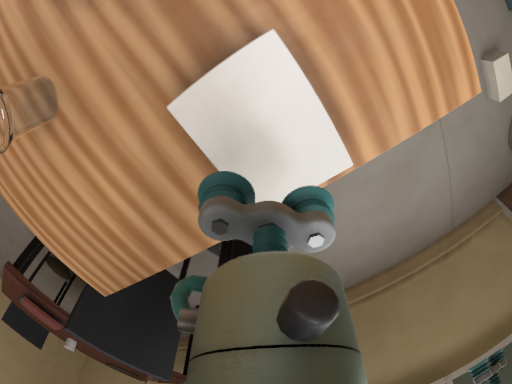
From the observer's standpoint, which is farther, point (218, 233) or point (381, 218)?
point (381, 218)

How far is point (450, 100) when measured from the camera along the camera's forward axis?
25.4 cm

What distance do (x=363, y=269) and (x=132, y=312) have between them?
170.2cm

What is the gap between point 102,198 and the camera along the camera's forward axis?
13.98 inches

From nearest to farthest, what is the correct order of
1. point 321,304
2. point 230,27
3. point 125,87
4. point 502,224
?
1. point 321,304
2. point 230,27
3. point 125,87
4. point 502,224

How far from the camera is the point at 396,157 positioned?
3.962 feet

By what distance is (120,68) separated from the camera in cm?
24.5

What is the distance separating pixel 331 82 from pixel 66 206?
51.9 centimetres

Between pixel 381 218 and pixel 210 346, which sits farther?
pixel 381 218

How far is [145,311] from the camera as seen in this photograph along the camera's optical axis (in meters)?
0.792

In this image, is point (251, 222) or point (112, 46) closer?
point (251, 222)

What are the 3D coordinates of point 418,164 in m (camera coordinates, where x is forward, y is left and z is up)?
(1.225, -1.025, 0.173)

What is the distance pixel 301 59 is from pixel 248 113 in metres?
0.099

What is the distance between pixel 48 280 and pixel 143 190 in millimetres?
3380

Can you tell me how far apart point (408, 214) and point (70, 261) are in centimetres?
185.7

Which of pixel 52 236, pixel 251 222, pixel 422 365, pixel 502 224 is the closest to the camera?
pixel 251 222

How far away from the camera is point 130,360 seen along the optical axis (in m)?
0.601

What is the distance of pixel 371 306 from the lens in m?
1.656

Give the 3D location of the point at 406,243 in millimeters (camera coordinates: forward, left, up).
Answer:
(1586, -1211, -415)

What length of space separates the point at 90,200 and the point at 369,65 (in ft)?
1.631

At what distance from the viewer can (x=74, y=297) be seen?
2.246 m

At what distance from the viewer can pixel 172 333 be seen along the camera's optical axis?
83.7 cm

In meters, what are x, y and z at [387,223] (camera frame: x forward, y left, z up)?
(1.471, -0.932, -0.223)
